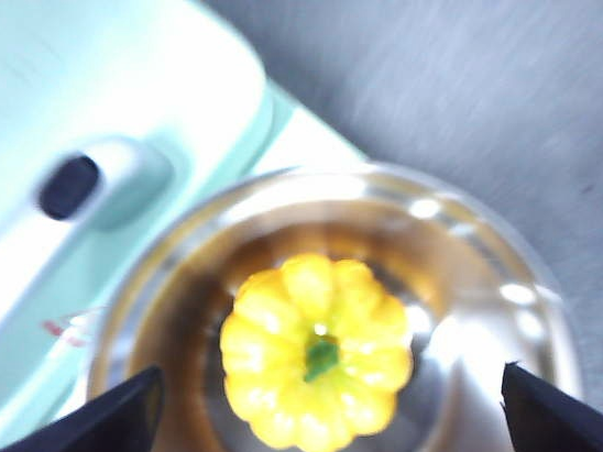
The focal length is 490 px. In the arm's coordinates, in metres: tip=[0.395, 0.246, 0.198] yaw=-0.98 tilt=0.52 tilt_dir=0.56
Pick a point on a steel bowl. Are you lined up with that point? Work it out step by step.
Steel bowl: pixel (475, 290)
Where the gripper would land: (331, 366)
Offset right in the image ≈ 0.049 m
Offset up in the image ≈ 0.027 m
Image right, in the arm's axes = (cos(yaw), sin(yaw)) = (cos(-0.98), sin(-0.98)) = (0.557, -0.830)
Image up, in the arm's axes = (-sin(yaw), cos(yaw)) = (0.830, 0.557)
Move = offset right × image right + offset up × image up = 0.049 × (0.557, -0.830) + 0.027 × (0.830, 0.557) = (0.050, -0.026) m
Target = tip + move = (0.395, 0.246) + (0.050, -0.026) = (0.445, 0.220) m
Distance to move = √(0.050² + (-0.026)²) = 0.056 m
Lined up (within 0.02 m)? 0.056 ≥ 0.02, so no
